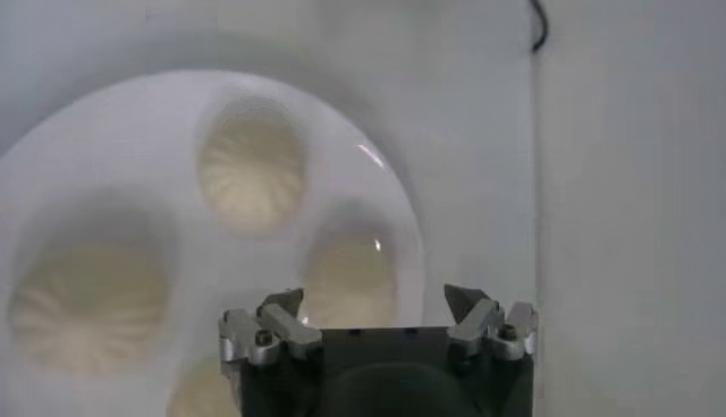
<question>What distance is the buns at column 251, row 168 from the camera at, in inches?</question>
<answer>Around 11.7 in.</answer>
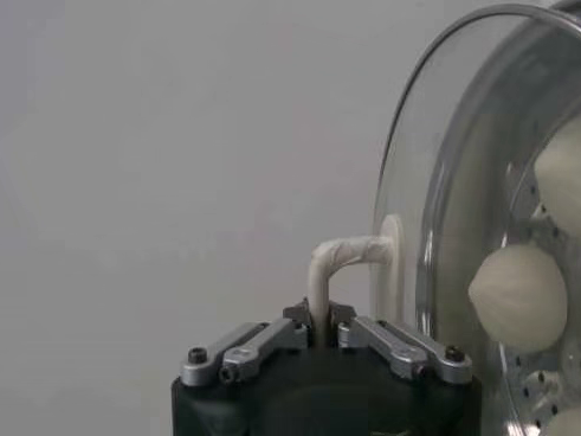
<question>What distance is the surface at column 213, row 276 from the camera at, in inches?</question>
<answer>Around 19.6 in.</answer>
